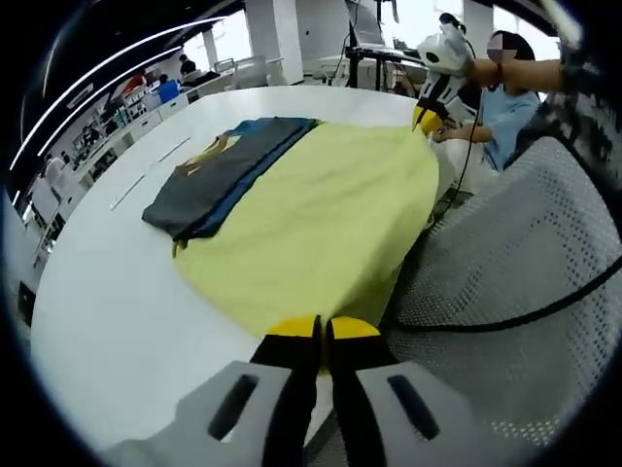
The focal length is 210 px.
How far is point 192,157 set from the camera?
352 millimetres

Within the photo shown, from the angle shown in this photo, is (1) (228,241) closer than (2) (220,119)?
Yes

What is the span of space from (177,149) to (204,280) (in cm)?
43.1

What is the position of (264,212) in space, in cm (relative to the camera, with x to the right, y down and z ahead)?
(-6.2, -1.8, 22.4)

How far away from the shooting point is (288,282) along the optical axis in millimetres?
152

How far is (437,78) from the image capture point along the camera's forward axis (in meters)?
0.234

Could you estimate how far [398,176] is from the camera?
0.722ft

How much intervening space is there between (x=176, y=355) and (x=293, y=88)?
2.647 feet

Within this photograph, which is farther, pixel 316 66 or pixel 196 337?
pixel 316 66

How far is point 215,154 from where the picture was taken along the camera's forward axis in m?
0.328

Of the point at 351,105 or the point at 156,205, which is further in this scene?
the point at 351,105

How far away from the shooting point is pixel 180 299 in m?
0.169

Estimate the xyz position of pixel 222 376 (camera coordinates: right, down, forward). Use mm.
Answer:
(-34, 51, 51)

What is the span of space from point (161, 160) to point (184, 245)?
36.3 cm

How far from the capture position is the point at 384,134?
0.308 metres

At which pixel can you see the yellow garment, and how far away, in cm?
[320, 210], 20.4 cm

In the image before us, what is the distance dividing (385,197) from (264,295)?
14.3 cm

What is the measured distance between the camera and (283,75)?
311.8 cm
